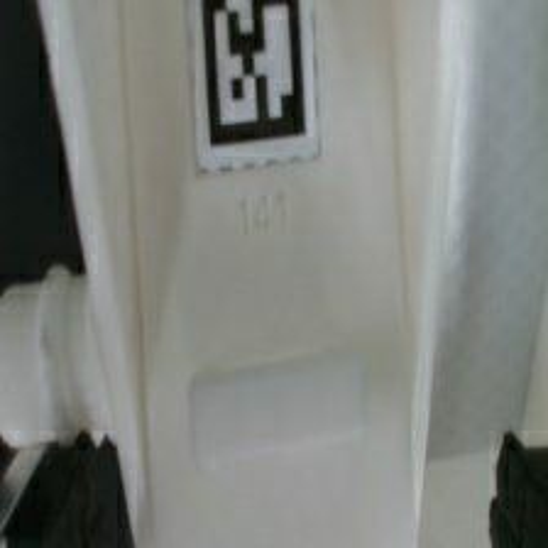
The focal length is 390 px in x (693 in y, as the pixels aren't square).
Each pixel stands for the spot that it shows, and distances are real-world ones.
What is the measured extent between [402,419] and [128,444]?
0.182 feet

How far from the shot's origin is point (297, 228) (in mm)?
78

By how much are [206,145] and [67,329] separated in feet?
0.115

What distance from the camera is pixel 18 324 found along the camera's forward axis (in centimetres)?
8.0

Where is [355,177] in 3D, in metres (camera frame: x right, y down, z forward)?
(0.016, -0.011, 0.079)

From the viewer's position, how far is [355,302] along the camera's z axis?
3.10 inches

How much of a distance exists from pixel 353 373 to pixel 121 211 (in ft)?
0.163

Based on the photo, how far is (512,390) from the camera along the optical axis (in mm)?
140

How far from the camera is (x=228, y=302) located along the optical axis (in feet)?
0.253

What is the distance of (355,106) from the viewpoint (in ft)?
0.258

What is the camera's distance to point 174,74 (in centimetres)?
7.7

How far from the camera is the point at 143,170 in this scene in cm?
7.7

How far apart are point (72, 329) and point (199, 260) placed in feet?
0.089

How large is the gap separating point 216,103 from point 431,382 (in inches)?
3.84

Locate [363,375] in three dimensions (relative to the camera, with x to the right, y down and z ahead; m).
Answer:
(0.017, 0.012, 0.079)

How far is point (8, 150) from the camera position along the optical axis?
0.104 metres

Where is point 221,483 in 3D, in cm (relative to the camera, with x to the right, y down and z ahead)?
(-1.1, 2.4, 7.7)

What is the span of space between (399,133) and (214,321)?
0.139ft
